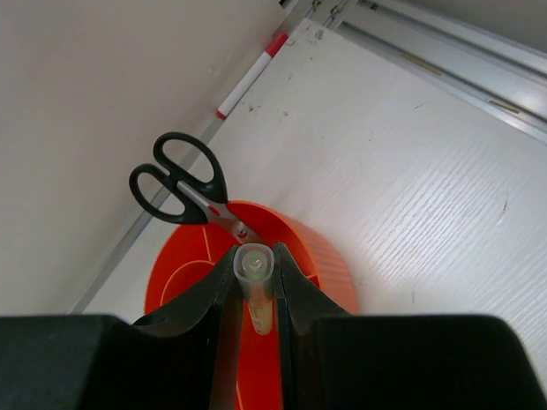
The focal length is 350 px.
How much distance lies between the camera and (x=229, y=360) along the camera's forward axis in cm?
9.0

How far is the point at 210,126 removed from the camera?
415 millimetres

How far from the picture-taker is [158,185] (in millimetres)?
429

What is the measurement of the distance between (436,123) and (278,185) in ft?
0.485

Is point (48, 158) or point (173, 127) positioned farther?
point (173, 127)

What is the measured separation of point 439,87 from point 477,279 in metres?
0.157

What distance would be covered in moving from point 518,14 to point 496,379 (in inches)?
12.94

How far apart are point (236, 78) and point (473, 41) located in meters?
0.238

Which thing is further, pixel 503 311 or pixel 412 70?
pixel 412 70

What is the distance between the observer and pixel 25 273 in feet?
1.307

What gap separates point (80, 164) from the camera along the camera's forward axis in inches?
13.98

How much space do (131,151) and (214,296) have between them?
336mm

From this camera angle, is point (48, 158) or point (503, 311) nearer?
point (503, 311)

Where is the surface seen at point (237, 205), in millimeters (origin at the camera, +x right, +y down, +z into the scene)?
(-25, 0, 245)

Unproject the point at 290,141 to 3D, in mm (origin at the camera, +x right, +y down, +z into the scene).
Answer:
(17, -63, 345)

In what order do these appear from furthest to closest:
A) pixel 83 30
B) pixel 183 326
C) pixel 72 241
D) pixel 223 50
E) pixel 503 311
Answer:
pixel 72 241
pixel 223 50
pixel 83 30
pixel 503 311
pixel 183 326

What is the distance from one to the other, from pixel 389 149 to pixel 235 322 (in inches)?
9.28

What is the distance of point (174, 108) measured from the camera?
0.380 m

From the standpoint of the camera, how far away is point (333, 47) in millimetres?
346

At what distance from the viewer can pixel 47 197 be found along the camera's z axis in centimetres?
35.5

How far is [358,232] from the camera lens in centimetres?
29.2

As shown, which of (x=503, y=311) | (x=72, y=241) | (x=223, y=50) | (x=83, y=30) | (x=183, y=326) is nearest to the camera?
(x=183, y=326)

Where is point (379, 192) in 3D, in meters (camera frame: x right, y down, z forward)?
(0.089, -0.010, 0.291)
